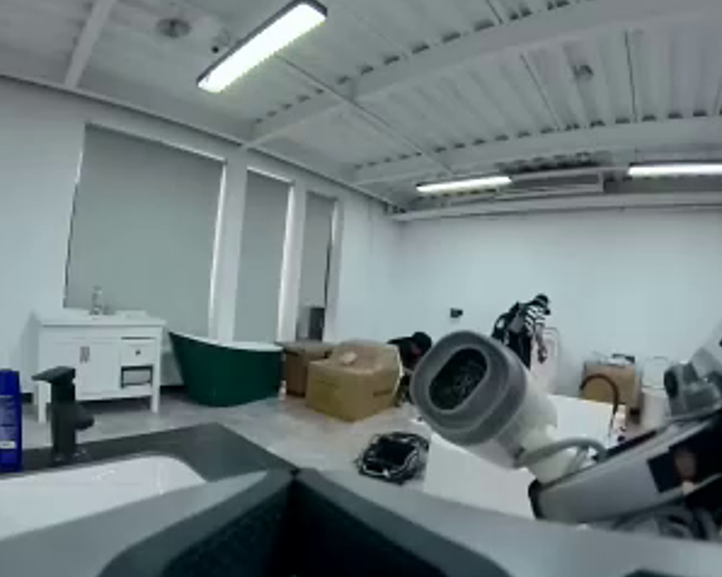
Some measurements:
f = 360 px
- d_depth(the point at column 238, row 37, the point at column 485, row 384): 1.75 m
- closer: the point at column 379, row 81 or the point at column 374, row 263: The point at column 379, row 81
- distance camera to the point at column 61, row 175: 2.36 m
- the point at column 100, row 78 depth estimate: 2.33 m
